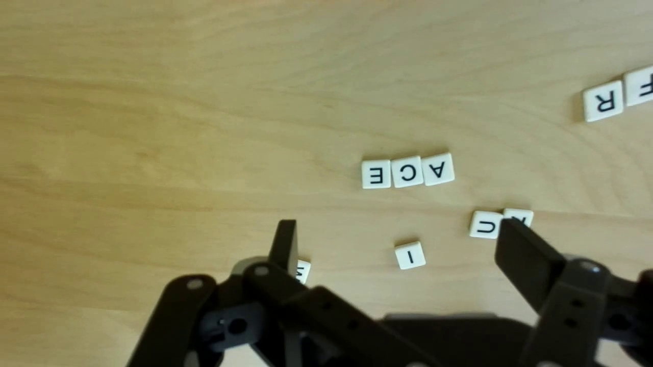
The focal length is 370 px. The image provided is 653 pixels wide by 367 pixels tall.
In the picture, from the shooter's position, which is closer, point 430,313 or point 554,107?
point 554,107

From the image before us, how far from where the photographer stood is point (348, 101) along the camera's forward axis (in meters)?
0.229

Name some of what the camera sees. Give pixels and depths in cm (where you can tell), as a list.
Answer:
- partly covered tile [525, 214]
- half-hidden tile [305, 269]: 28.3 cm

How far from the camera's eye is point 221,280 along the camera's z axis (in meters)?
0.298

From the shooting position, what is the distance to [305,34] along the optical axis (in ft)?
0.702

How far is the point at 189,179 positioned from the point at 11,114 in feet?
0.396

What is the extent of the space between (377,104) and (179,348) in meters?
0.180

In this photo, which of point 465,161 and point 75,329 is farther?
point 75,329

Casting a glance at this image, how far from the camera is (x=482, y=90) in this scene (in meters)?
0.220

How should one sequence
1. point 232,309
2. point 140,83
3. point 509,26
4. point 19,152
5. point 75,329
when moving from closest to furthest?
point 232,309, point 509,26, point 140,83, point 19,152, point 75,329

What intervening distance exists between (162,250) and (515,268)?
0.812ft

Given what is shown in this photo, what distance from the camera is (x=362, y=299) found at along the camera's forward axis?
0.971ft

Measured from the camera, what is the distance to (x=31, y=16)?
8.65 inches

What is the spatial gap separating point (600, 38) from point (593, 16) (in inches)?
0.53

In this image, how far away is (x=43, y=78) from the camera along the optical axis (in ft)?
0.774

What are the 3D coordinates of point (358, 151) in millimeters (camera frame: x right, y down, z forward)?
(20, -22, 243)

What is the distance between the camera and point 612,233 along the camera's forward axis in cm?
25.5

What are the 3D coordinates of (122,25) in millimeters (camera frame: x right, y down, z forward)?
(-120, -93, 219)
